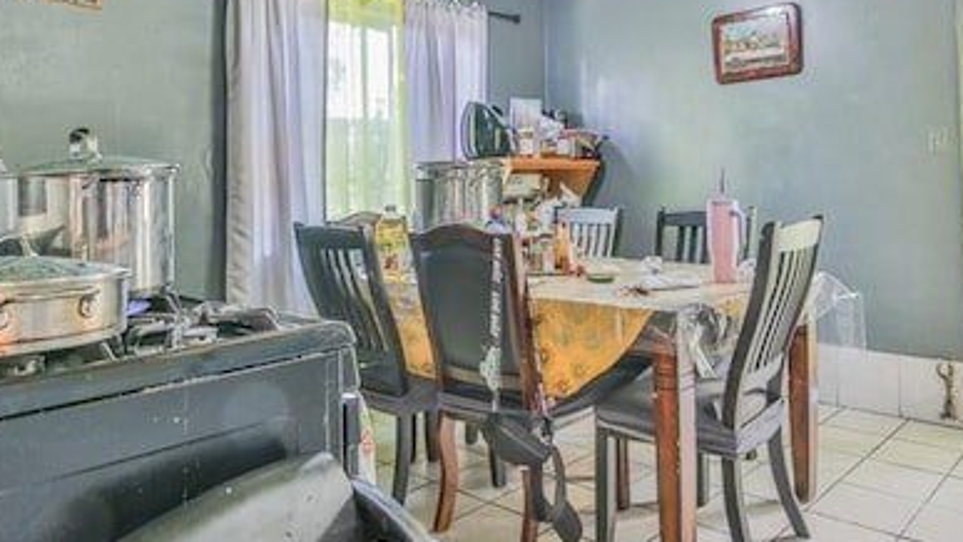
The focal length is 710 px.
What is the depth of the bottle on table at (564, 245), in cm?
257.4
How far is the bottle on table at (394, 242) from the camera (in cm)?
282.2
